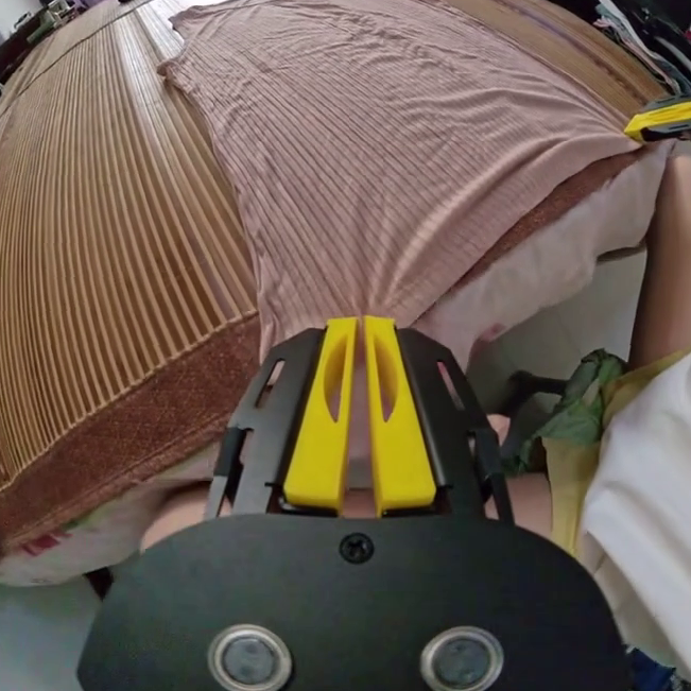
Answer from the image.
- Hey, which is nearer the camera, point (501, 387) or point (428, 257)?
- point (428, 257)
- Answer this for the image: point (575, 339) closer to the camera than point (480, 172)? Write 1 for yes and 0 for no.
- 0
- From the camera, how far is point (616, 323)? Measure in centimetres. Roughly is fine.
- approx. 90 centimetres
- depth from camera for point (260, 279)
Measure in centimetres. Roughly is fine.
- approx. 26 centimetres
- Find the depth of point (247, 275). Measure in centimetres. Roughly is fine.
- approx. 26 centimetres
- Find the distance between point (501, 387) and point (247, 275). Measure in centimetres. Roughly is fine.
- approx. 91 centimetres
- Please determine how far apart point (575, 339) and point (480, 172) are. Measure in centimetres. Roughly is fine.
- approx. 98 centimetres
